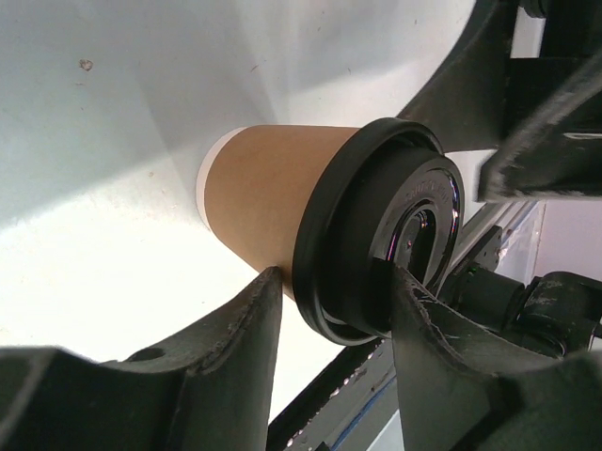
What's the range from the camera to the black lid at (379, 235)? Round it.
12 centimetres

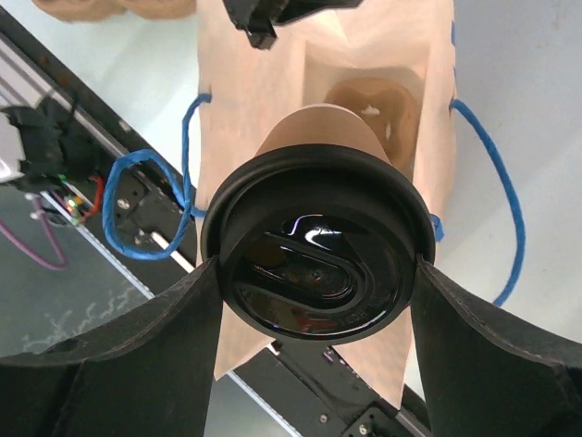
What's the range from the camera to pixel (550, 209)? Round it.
45 centimetres

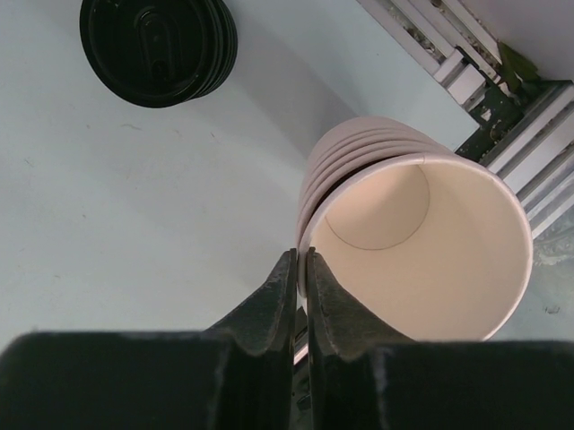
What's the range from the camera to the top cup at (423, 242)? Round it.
20 centimetres

